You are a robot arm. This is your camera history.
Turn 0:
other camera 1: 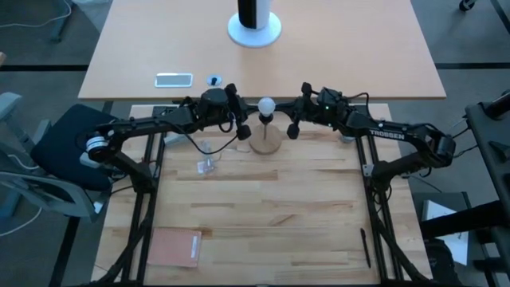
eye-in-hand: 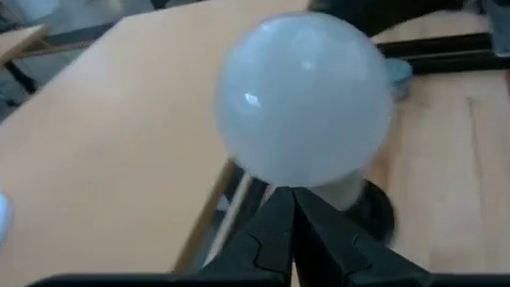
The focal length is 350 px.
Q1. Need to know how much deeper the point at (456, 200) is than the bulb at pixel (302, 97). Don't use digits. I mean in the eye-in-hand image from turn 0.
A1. Twenty-six centimetres.

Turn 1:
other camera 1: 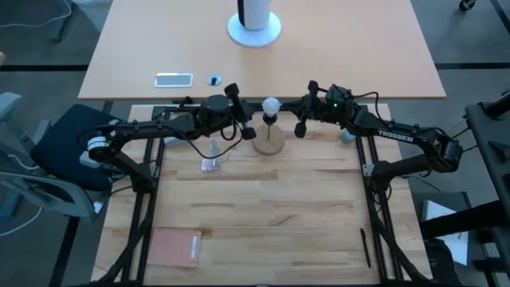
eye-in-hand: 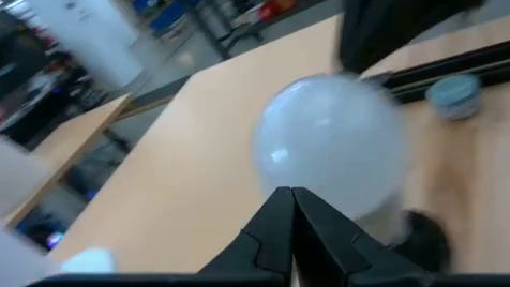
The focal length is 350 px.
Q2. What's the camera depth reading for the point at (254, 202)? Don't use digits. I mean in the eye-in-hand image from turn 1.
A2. Fifty-eight centimetres.

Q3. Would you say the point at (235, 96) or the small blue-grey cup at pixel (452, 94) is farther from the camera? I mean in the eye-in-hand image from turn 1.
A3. The point at (235, 96).

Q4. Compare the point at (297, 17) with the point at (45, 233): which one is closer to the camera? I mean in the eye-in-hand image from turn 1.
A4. The point at (45, 233).

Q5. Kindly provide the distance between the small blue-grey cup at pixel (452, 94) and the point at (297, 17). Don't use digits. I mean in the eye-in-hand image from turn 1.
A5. Two hundred thirty-four centimetres.

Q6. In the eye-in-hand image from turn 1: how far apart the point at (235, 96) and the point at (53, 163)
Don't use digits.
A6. Eighty-nine centimetres.

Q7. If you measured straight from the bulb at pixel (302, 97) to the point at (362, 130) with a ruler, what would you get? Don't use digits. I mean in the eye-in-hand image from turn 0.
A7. Two centimetres.

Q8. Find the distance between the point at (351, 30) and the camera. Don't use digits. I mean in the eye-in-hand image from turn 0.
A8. Twelve centimetres.

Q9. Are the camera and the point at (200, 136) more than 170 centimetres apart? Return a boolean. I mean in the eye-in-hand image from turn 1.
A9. False

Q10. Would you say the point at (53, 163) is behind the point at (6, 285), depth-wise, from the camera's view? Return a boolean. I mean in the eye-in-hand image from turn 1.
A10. True

